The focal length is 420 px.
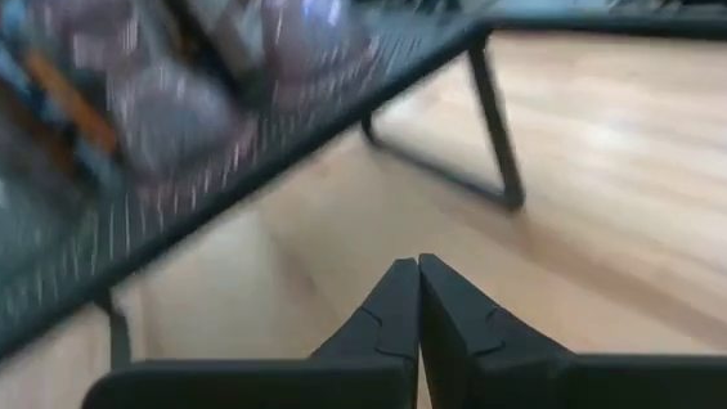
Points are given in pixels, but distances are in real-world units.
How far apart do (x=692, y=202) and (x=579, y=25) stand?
28.8cm

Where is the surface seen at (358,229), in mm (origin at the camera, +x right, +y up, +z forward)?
(-4, -21, 353)

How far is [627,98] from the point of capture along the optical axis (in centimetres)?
33.8

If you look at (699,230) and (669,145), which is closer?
(699,230)

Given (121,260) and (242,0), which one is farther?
(242,0)

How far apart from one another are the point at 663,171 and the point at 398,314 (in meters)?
0.276

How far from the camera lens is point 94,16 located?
240 millimetres

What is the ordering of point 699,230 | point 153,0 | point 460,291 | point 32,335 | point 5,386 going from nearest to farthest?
point 460,291 → point 32,335 → point 699,230 → point 153,0 → point 5,386

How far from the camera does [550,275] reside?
0.244 meters

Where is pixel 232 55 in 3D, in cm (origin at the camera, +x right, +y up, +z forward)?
(-8.9, 10.0, 28.5)

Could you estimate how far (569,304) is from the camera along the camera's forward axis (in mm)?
226

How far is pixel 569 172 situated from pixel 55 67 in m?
0.336

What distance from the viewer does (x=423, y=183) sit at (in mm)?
364

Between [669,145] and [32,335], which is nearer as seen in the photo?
[32,335]

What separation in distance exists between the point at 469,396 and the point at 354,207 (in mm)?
317

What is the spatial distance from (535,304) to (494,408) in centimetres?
19.9

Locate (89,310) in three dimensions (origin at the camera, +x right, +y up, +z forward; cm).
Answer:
(-11.2, -4.3, 17.4)

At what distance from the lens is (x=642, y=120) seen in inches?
12.23

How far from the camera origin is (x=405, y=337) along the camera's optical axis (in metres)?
0.064

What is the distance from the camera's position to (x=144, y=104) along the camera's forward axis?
193 mm

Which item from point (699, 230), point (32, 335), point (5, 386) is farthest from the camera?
point (5, 386)

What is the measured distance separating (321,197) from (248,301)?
12.4 cm

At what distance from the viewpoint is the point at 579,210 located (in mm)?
271
